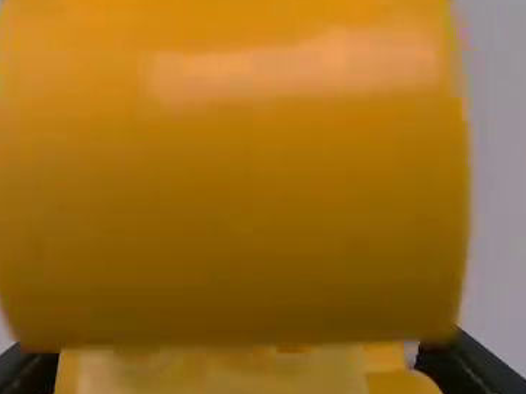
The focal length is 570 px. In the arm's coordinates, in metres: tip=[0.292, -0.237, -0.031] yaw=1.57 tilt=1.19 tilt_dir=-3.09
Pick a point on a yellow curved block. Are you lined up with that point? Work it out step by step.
Yellow curved block: at (224, 135)
Spot straight below the gripper: (244, 355)
Error right in the picture ≈ 0.006 m, ignoring height (the point only appears left of the landing spot because of the viewpoint)
Error up in the picture ≈ -0.006 m, ignoring height (the point only appears above the landing spot because of the viewpoint)
Picture right, in the arm's axes = (cos(yaw), sin(yaw)) = (cos(1.57), sin(1.57)) = (0.001, 1.000)
Picture up, in the arm's axes = (-sin(yaw), cos(yaw)) = (-1.000, 0.001)
Move = error right × picture right + error up × picture up = 0.006 × (0.001, 1.000) + (-0.006) × (-1.000, 0.001) = (0.006, 0.006) m
Target = tip + move = (0.292, -0.237) + (0.006, 0.006) = (0.298, -0.231) m
Distance to move = √(0.006² + 0.006²) = 0.008 m
Lined up (within 0.02 m)? 0.008 < 0.02, so yes
